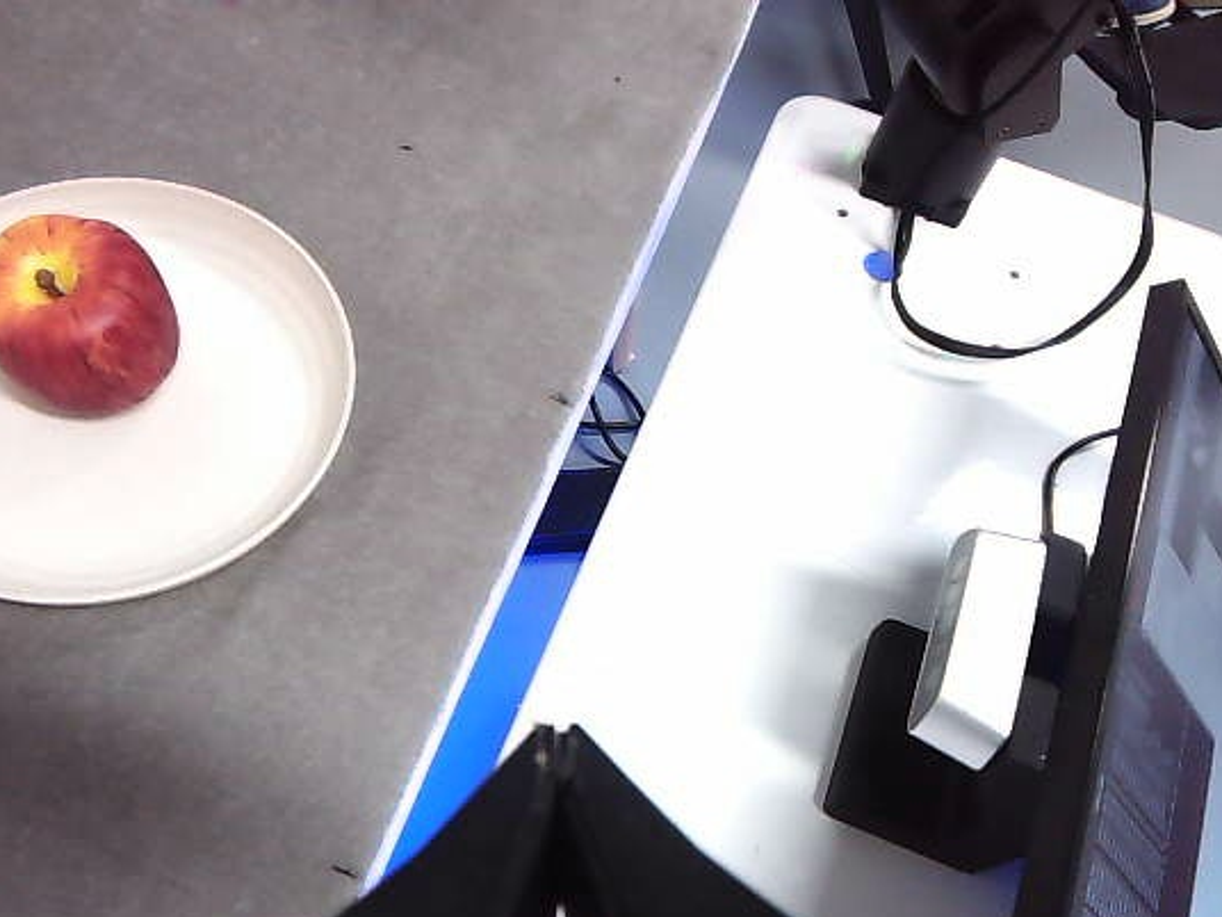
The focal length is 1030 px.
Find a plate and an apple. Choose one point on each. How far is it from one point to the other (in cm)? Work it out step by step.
Plate: at (26, 502), depth ~ 41.8 cm
Apple: at (71, 306), depth ~ 40.4 cm
Offset in the image plane ~ 8.0 cm
Depth offset = 41.8 - 40.4 = 1.4 cm
Distance = sqrt(offset in the image plane**2 + depth offset**2) = sqrt(8.0**2 + 1.4**2) = 8.1 cm
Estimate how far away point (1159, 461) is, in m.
0.345
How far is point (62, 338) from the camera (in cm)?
40.3
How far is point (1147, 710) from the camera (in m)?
0.322
